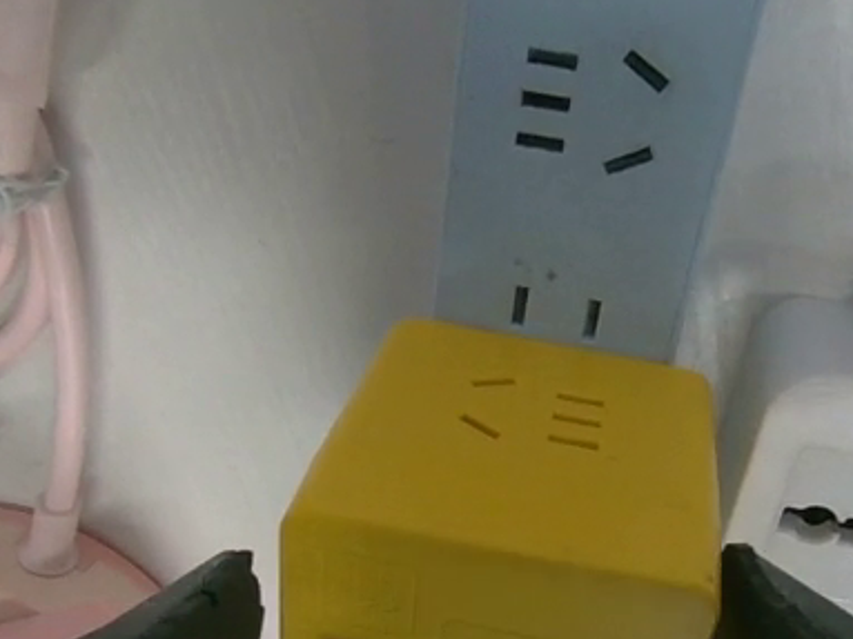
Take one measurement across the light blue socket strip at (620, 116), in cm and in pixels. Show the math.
Physical size ~ 4.3 cm
Endpoints: (457, 85), (728, 137)
Size in the image = sqrt((728 - 457)**2 + (137 - 85)**2) = 276 px
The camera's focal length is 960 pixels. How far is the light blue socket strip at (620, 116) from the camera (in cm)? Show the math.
Distance from the camera = focal length * physical size / size in the image = 960 * 4.3 / 276 = 15.0 cm
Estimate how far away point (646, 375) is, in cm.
16.3
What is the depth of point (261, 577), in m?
0.251
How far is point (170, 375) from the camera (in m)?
0.222
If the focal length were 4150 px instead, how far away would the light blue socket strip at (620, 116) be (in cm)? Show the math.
Distance from the camera = focal length * physical size / size in the image = 4150 * 4.3 / 276 = 64.7 cm
